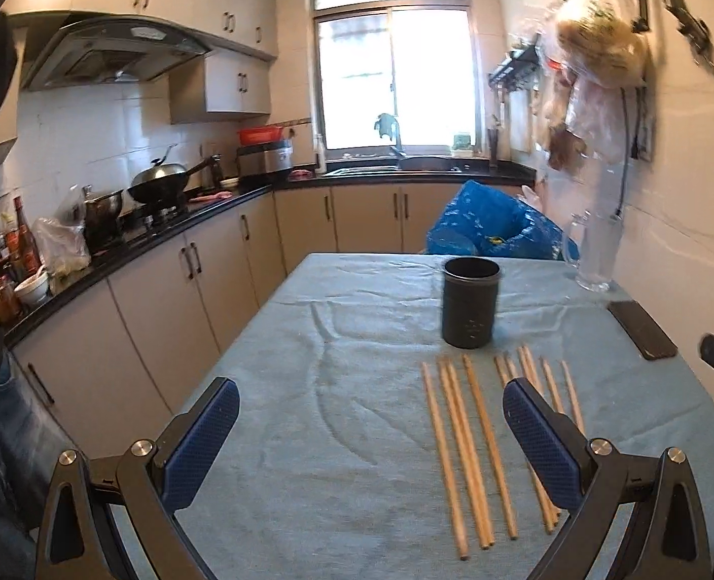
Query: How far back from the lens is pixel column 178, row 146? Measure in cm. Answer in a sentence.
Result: The camera is separated from pixel column 178, row 146 by 150.3 centimetres.
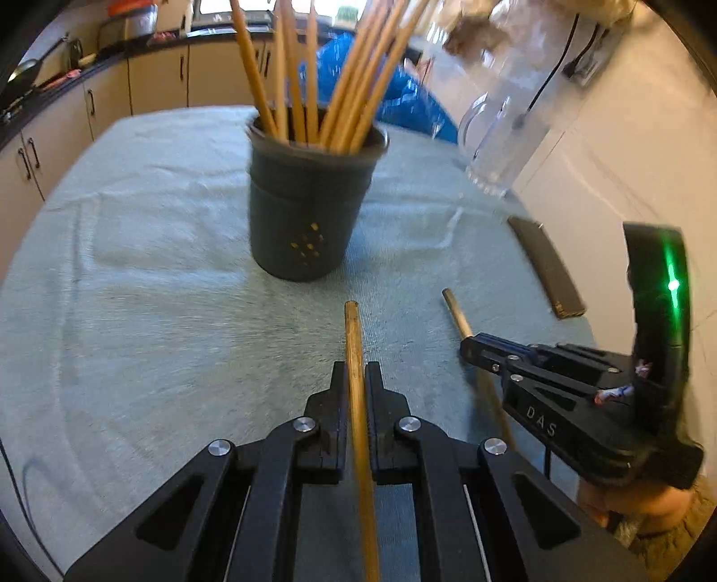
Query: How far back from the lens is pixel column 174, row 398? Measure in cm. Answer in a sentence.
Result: The camera is separated from pixel column 174, row 398 by 12.7 centimetres.
